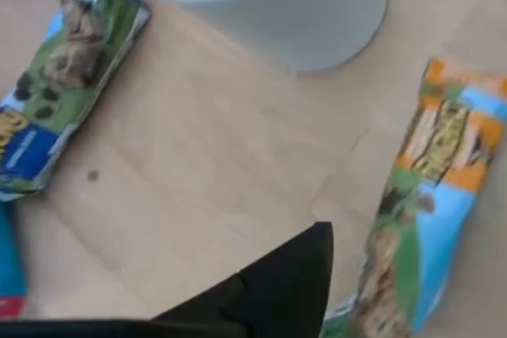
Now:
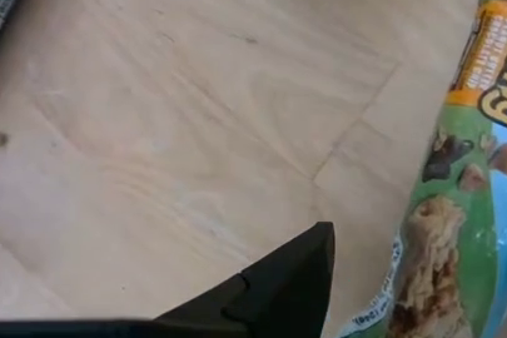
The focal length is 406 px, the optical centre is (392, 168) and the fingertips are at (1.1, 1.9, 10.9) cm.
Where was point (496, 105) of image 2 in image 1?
[422, 169]
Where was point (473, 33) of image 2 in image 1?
[414, 116]
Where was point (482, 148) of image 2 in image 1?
[412, 196]
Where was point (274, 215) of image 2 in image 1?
[282, 233]
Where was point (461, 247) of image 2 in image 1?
[397, 260]
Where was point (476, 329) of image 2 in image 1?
[409, 315]
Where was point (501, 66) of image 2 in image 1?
[427, 143]
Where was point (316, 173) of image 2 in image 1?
[311, 204]
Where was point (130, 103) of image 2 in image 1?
[183, 151]
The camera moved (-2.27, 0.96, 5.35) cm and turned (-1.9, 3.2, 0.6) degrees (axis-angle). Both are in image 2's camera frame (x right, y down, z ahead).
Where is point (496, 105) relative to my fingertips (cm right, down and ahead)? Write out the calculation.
Same point in image 1: (422, 169)
Lens distortion: small
Without the rotation = (422, 169) rotated by (1.9, -3.2, -0.6) degrees = (399, 155)
Shift in x = 399 - 496 = -97 px
Pixels from centre = 399 - 392 = 7 px
Depth = (focal length * move right - pixels from centre * move ahead) / shift = (406 * (-2.27) - 7 * 5.35) / (-97) = (-921.62 - 37.45) / (-97) = -959.07 / (-97) = 9.9 cm
Right of the camera = (x - centre x) * depth / focal length = (496 - 392) * 9.9 / 406 = 2.5 cm
Down from the camera = (y - centre y) * depth / focal length = (105 - 168) * 9.9 / 406 = -1.5 cm
From the fingertips = (right, down, depth) - fingertips = (2.5, -1.5, 9.9) - (1.1, 1.9, 10.9) = (1.4, -3.4, -1.0) cm
Between the fingers? no
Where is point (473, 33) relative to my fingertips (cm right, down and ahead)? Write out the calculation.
Same point in image 1: (414, 116)
Lens distortion: small
Without the rotation = (414, 116) rotated by (1.9, -3.2, -0.6) degrees = (391, 102)
Shift in x = 391 - 473 = -82 px
Pixels from centre = 391 - 392 = -1 px
Depth = (focal length * move right - pixels from centre * move ahead) / shift = (406 * (-2.27) - (-1) * 5.35) / (-82) = (-921.62 - (-5.35)) / (-82) = -916.27 / (-82) = 11.2 cm
Right of the camera = (x - centre x) * depth / focal length = (473 - 392) * 11.2 / 406 = 2.2 cm
Down from the camera = (y - centre y) * depth / focal length = (33 - 168) * 11.2 / 406 = -3.7 cm
From the fingertips = (right, down, depth) - fingertips = (2.2, -3.7, 11.2) - (1.1, 1.9, 10.9) = (1.1, -5.6, 0.3) cm
Between the fingers? no
